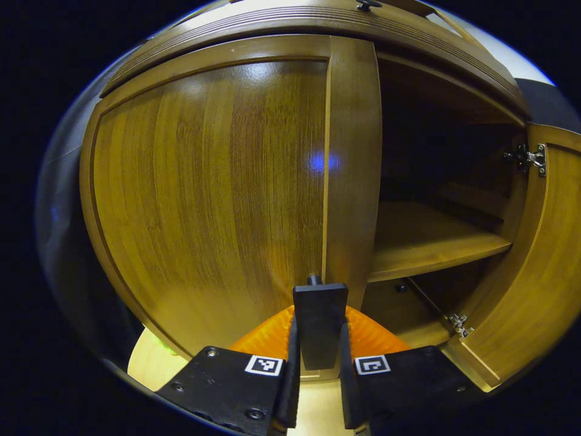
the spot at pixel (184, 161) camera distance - 11.5 cm
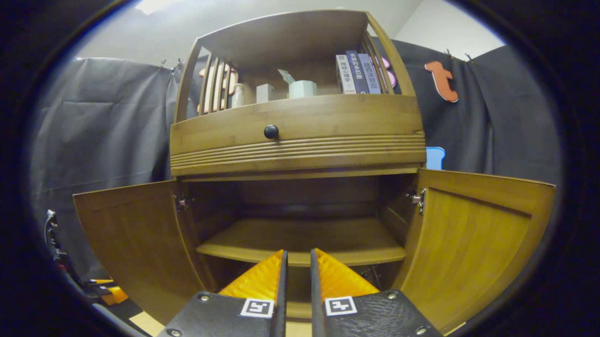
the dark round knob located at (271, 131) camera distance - 30.5 cm
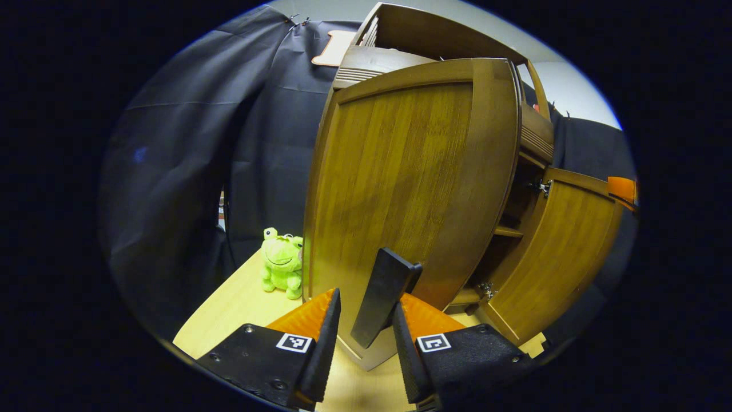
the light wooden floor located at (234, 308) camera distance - 36.5 cm
